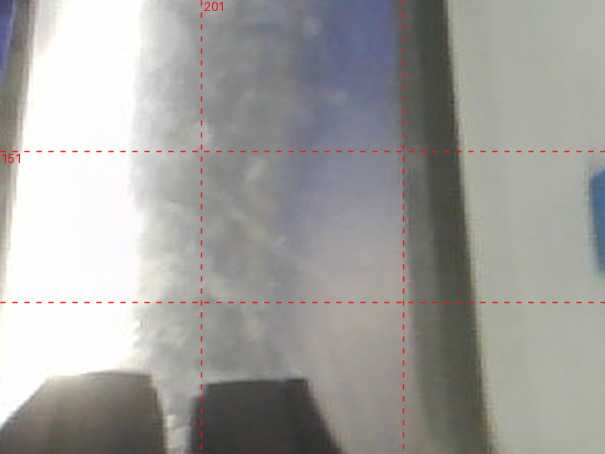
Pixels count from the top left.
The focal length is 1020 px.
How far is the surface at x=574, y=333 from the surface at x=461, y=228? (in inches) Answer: ~1.8 in
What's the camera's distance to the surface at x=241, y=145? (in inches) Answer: The surface at x=241, y=145 sits about 12.6 in away.
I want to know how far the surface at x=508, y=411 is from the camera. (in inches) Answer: Looks like 12.2 in.
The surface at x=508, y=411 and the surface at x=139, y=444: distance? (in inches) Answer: Close to 8.9 in.
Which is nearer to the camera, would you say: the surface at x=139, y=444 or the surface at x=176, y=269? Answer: The surface at x=139, y=444 is nearer.
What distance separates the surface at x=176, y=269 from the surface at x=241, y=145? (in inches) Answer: Roughly 1.9 in in a straight line.
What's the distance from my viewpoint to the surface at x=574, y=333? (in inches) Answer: 12.9 in from the camera.
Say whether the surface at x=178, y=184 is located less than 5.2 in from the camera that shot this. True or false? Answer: false
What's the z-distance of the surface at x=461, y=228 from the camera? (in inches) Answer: Estimated at 13.1 in.
